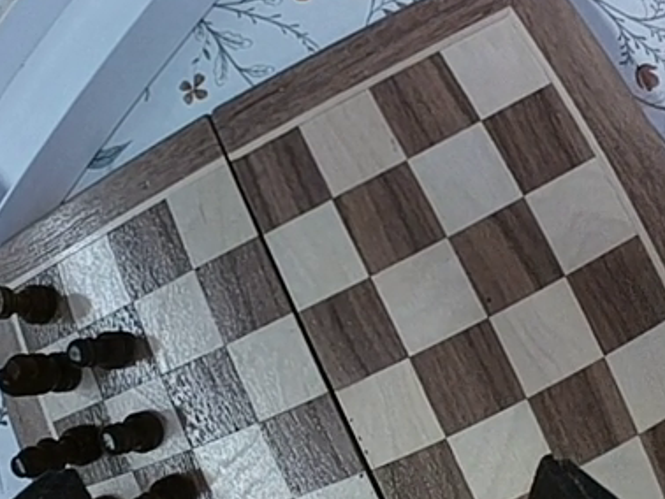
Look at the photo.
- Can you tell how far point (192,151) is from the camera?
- ~22 cm
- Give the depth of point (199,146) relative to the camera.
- ~22 cm
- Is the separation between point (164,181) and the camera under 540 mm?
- Yes
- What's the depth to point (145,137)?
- ~26 cm
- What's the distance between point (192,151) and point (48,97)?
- ~11 cm
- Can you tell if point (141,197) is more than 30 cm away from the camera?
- No
